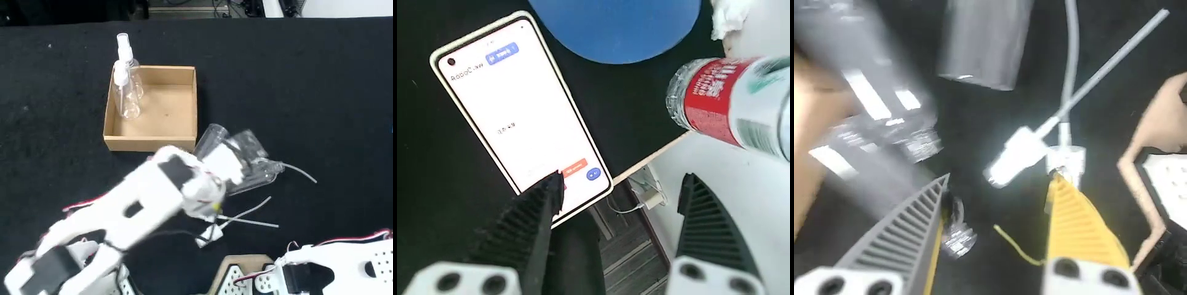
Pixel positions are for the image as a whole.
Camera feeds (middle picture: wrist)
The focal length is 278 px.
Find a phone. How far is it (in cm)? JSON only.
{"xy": [513, 104], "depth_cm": 21.1}
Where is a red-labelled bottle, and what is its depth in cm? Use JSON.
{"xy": [731, 104], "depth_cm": 17.9}
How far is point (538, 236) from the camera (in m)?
0.098
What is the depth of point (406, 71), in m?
0.189
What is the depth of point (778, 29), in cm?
23.0
